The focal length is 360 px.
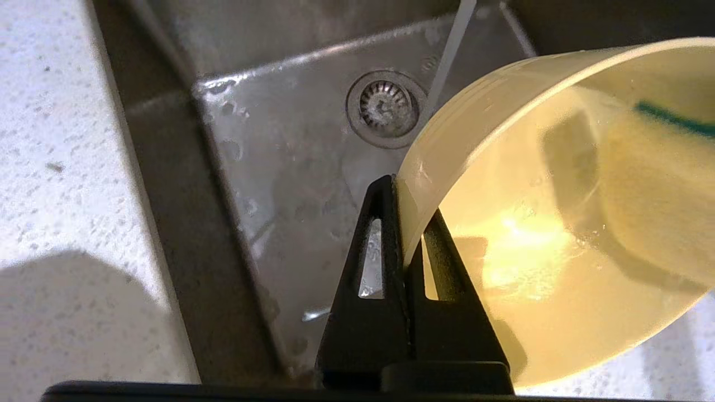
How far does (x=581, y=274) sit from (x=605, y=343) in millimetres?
28

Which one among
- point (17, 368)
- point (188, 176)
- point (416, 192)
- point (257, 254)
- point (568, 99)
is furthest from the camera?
point (257, 254)

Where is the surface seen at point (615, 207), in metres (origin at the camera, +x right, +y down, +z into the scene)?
(0.101, -0.001, 0.145)

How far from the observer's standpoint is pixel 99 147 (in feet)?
0.74

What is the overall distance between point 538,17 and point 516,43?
43mm

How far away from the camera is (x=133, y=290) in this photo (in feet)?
0.69

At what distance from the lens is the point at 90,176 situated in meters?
0.22

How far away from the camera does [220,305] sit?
0.29 m

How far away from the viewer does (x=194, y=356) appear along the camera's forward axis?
208 mm

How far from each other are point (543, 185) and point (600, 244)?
33 mm

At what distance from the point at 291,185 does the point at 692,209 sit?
388mm

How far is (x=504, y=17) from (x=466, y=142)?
0.55 metres

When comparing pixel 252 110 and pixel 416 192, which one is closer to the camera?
pixel 416 192

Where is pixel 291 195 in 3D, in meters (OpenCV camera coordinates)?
(-0.085, -0.018, 0.454)

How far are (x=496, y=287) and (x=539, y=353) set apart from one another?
0.03 metres

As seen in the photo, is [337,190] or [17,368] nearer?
[17,368]

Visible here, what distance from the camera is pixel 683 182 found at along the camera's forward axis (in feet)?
0.41

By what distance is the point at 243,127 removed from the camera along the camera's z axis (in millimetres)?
466

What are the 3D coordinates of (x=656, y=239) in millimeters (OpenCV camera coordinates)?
(109, 11, 135)

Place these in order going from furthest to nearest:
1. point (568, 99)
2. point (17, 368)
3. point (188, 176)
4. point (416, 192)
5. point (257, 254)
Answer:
1. point (257, 254)
2. point (188, 176)
3. point (17, 368)
4. point (568, 99)
5. point (416, 192)

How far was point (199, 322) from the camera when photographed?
0.763 feet

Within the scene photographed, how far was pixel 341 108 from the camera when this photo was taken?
0.49 meters

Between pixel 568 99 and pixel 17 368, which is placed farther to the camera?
pixel 17 368
